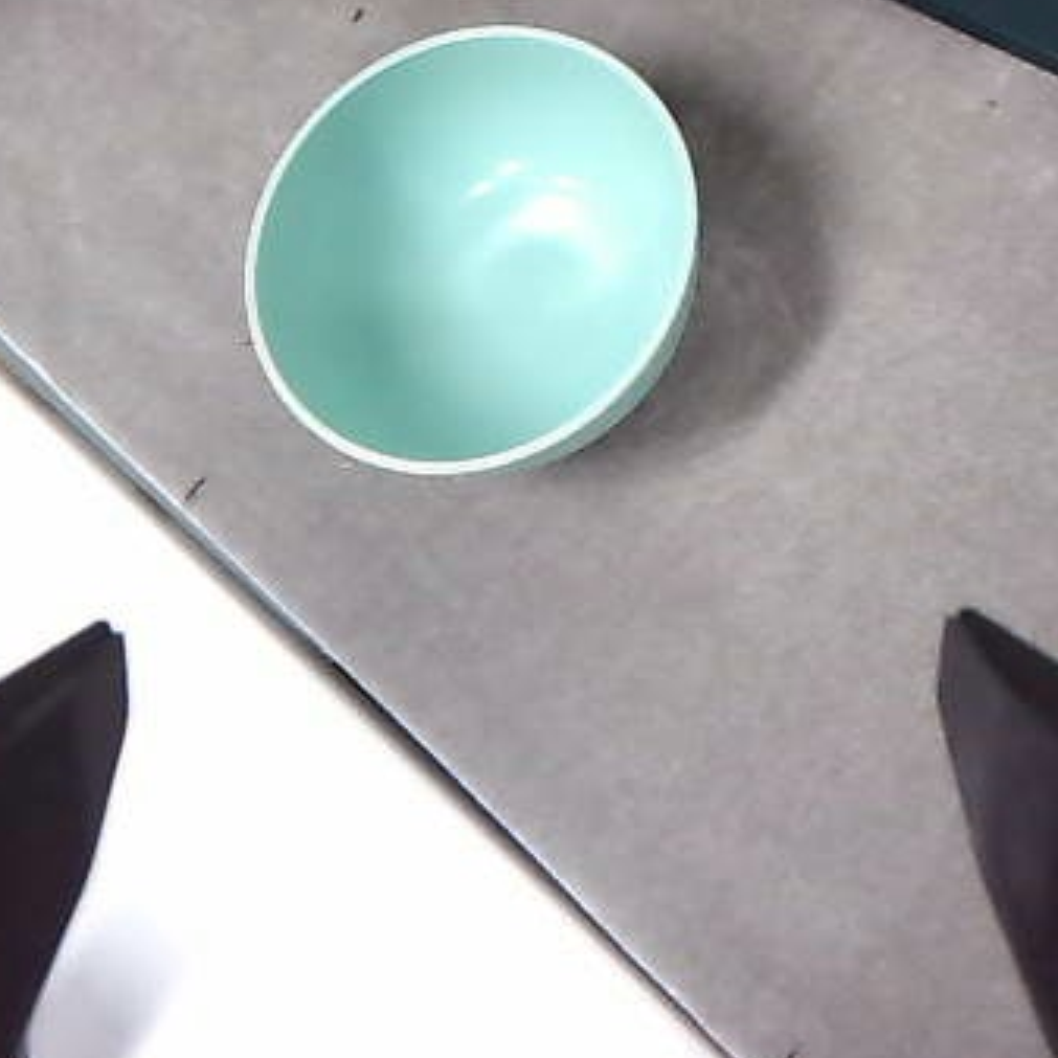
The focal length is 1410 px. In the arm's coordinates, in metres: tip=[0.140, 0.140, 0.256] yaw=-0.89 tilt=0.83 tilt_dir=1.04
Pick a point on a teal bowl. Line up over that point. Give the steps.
Teal bowl: at (472, 252)
Going straight down, the gripper lands at: (893, 826)
Error right in the picture ≈ -0.102 m
Error up in the picture ≈ 0.154 m
Picture right, in the arm's axes = (cos(yaw), sin(yaw)) = (cos(-0.89), sin(-0.89)) = (0.629, -0.777)
Picture up, in the arm's axes = (-sin(yaw), cos(yaw)) = (0.777, 0.629)
Move = error right · picture right + error up · picture up = -0.102 · (0.629, -0.777) + 0.154 · (0.777, 0.629) = (0.056, 0.176) m
New position = tip + move = (0.140, 0.140) + (0.056, 0.176) = (0.196, 0.316) m
Length of the move = √(0.056² + 0.176²) = 0.185 m
Already lined up (within 0.02 m)? 0.185 ≥ 0.02, so no
